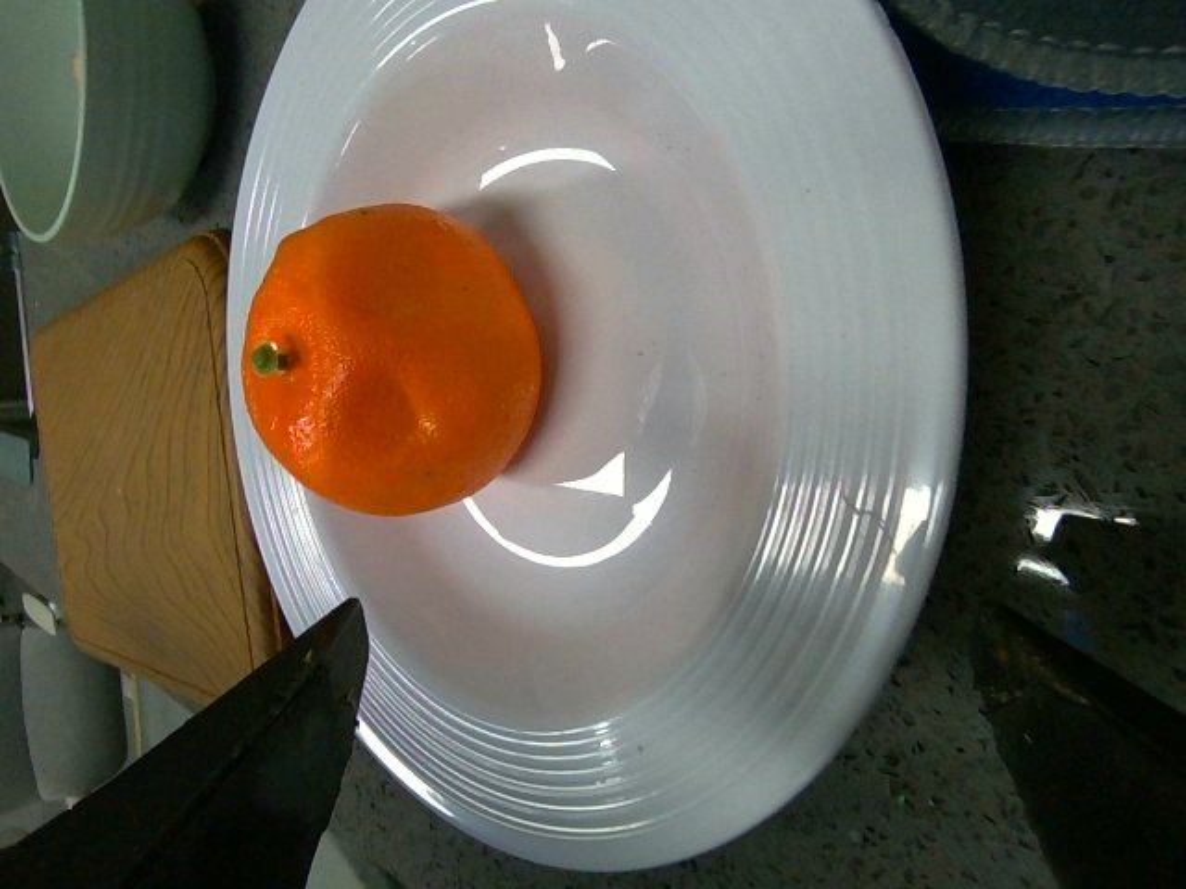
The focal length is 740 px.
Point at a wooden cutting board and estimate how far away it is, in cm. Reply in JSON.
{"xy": [167, 591], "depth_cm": 36.3}
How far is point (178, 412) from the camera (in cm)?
33.3
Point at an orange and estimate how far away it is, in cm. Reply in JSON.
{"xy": [393, 371], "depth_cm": 15.4}
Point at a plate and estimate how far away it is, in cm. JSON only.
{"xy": [636, 639], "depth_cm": 16.2}
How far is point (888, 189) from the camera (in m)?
0.103
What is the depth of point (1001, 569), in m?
0.131
